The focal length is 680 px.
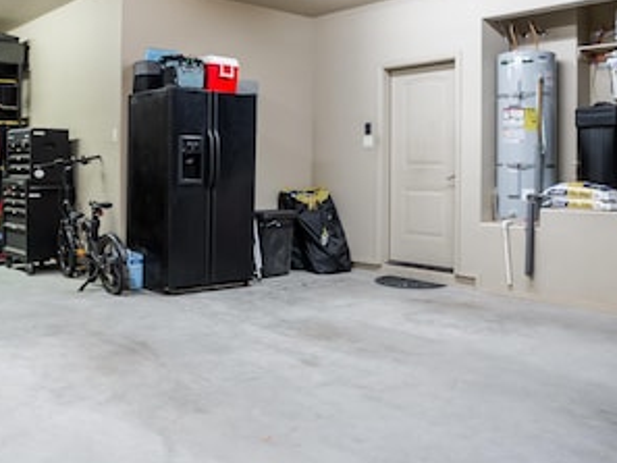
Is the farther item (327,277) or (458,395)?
(327,277)

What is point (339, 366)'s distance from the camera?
12.4ft

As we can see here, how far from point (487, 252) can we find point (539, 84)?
1.53 metres

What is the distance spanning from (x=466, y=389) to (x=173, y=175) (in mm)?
3122

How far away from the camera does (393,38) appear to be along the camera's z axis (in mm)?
6892

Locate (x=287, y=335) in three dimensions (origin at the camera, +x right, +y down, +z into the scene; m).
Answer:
(-0.14, 0.66, 4.44)

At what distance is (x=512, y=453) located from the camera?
8.88 ft

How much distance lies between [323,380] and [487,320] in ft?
6.20

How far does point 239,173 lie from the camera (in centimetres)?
599

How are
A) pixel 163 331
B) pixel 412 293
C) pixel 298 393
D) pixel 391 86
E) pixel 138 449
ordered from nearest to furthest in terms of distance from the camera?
pixel 138 449 → pixel 298 393 → pixel 163 331 → pixel 412 293 → pixel 391 86

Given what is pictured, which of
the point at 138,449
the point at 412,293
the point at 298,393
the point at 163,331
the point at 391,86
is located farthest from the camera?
the point at 391,86

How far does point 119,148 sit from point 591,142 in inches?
164

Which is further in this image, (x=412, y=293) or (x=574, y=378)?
(x=412, y=293)

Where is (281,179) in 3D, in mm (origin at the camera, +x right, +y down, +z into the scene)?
(-303, -582, 7530)

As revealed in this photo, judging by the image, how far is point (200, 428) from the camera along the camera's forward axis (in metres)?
2.86

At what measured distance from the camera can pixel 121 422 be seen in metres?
2.91

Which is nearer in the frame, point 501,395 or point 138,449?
point 138,449

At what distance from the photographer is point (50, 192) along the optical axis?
6791 millimetres

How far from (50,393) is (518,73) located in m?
4.64

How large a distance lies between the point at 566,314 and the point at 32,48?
6502 millimetres

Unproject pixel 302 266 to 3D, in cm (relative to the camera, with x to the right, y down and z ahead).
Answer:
(-7, 35, 713)

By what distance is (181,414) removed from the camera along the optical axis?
119 inches

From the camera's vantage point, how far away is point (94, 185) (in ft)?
22.4
